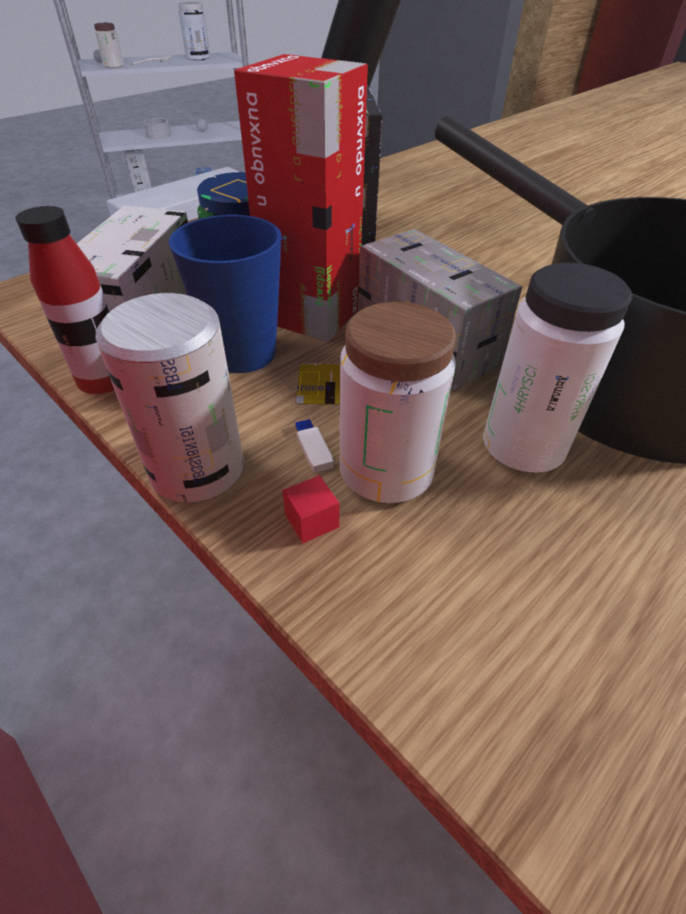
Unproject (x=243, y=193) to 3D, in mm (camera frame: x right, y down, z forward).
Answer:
(-88, -233, 472)

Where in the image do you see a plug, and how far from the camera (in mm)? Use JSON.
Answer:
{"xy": [313, 446], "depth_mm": 387}

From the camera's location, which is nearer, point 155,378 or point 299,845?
point 155,378

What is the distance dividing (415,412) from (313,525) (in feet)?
0.31

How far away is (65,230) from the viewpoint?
1.182 feet

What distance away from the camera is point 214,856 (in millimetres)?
871

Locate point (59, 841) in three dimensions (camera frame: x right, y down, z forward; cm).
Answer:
(-45.1, 61.1, 85.0)

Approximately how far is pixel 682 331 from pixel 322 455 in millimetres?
240

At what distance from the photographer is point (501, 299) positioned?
0.41m

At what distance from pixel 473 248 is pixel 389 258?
9.27 inches

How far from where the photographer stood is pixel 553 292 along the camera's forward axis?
0.30m

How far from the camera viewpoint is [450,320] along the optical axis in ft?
1.33

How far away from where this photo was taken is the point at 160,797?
92.7 centimetres

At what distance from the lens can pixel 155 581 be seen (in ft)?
4.01

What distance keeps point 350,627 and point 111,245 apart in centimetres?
38.5

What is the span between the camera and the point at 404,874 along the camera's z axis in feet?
2.81

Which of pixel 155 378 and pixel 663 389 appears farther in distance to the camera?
pixel 663 389

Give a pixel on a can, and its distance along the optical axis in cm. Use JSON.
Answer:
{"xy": [174, 393], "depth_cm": 29.0}

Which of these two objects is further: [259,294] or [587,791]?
[259,294]
